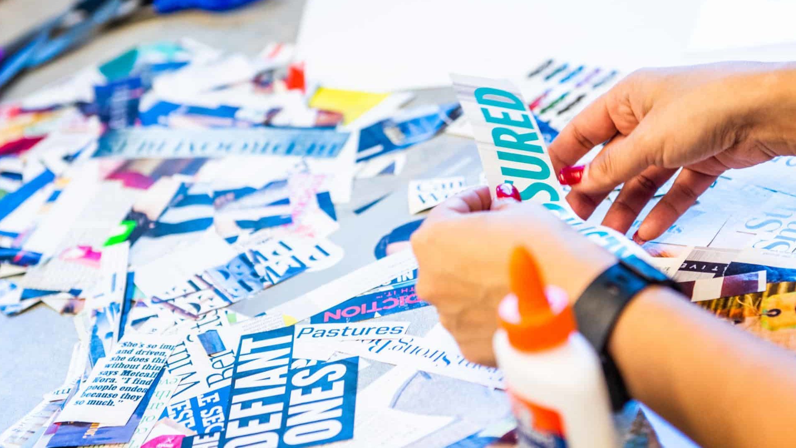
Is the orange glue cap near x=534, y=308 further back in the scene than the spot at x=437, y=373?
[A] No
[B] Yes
A
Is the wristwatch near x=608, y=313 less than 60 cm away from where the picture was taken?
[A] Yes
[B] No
A
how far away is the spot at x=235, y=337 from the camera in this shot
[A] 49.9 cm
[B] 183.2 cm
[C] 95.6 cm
A
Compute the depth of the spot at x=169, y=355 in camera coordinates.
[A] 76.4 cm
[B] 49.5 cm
B
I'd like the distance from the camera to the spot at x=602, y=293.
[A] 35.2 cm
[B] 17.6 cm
A
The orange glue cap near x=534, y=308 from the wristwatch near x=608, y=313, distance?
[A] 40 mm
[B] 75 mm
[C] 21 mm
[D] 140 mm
A
